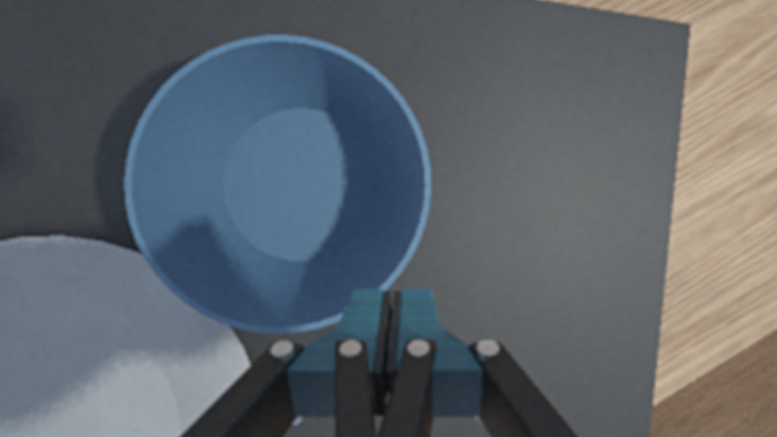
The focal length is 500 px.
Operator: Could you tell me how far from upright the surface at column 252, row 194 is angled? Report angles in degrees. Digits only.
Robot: 90
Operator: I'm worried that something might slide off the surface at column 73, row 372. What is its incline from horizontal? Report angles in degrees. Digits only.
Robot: 0
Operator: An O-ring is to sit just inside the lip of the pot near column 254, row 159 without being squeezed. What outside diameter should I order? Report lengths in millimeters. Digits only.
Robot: 136
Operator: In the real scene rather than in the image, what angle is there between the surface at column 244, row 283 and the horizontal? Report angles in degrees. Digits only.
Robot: 74
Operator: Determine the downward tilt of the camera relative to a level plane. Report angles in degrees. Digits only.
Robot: 85
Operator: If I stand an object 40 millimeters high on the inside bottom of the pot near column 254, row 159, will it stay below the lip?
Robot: Yes.
